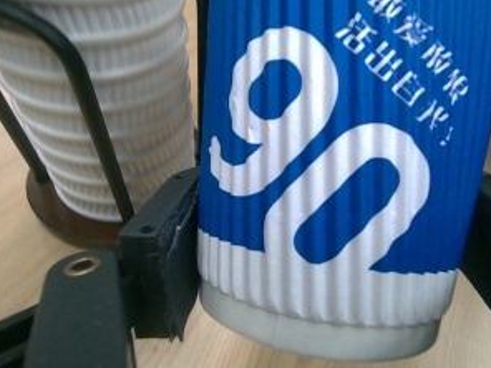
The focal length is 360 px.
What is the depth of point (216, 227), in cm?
6.9
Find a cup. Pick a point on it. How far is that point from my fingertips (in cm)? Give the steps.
Where the fingertips would meet: pixel (321, 193), depth ≈ 11.4 cm
Cup: pixel (357, 60), depth ≈ 5.5 cm
Ahead = object depth − fingertip depth = 5.5 − 11.4 = -5.9 cm
Right of the fingertips ≈ 0.1 cm
Down from the fingertips ≈ -2.4 cm
Straight-line distance = √(ahead² + right² + down²) = √((-5.9)² + 0.1² + (-2.4)²) = 6.4 cm
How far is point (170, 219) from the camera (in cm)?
7.4
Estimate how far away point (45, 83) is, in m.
0.131
